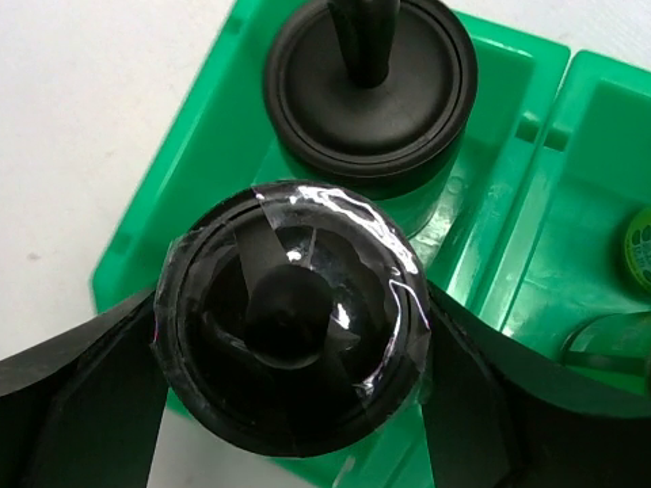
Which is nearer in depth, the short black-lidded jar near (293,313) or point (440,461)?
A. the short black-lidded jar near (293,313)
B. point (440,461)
A
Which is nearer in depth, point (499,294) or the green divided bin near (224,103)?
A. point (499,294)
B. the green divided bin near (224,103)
A
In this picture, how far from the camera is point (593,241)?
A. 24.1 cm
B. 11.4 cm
A
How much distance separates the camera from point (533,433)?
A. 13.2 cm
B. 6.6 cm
B
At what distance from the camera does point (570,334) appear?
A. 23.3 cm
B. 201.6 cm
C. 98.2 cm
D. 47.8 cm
A
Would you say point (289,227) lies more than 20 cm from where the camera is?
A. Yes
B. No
B
